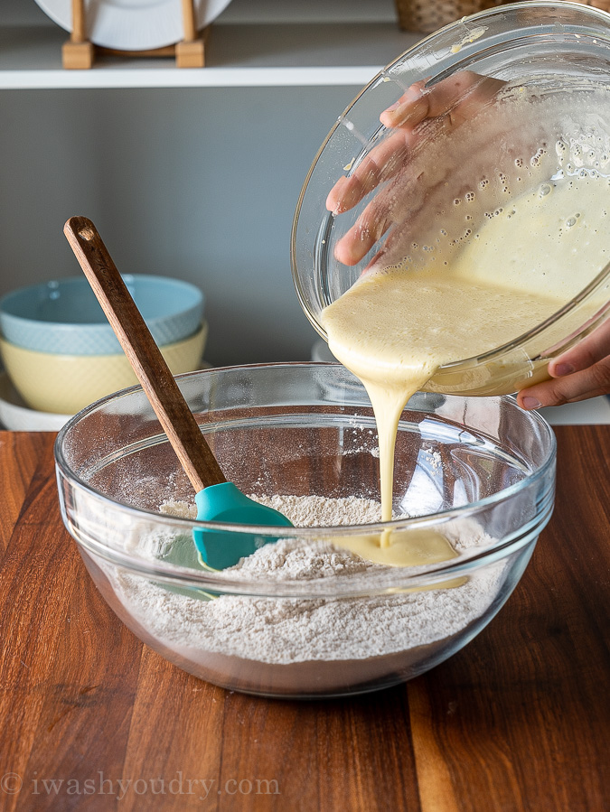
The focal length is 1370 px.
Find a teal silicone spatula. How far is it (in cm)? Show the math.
Position in the image: (172, 409)
Edge pixels: (74, 217), (245, 555)
Span in the image = √((245 − 74)² + (555 − 217)²) = 379 px
Physical span ≈ 22.0 cm
Depth = focal length × physical span / span in the image = 1370 × 22.0 / 379 = 79.5 cm
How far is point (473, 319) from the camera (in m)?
0.795
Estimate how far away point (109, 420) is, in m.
0.815
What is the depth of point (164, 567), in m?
0.673
